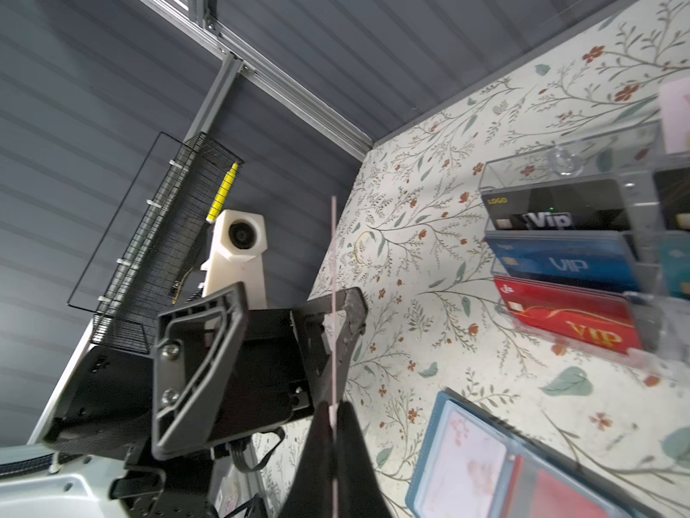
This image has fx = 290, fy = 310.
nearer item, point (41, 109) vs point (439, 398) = point (439, 398)
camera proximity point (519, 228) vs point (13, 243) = point (519, 228)
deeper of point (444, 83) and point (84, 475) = point (444, 83)
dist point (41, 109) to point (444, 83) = 74.7 centimeters
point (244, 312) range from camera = 11.2 centimeters
